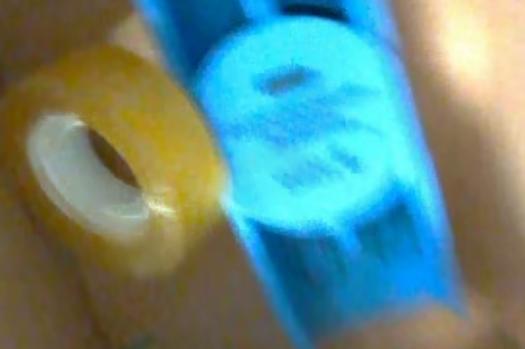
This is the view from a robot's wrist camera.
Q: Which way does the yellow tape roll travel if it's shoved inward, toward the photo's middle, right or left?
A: right
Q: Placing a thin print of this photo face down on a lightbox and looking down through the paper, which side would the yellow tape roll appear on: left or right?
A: right
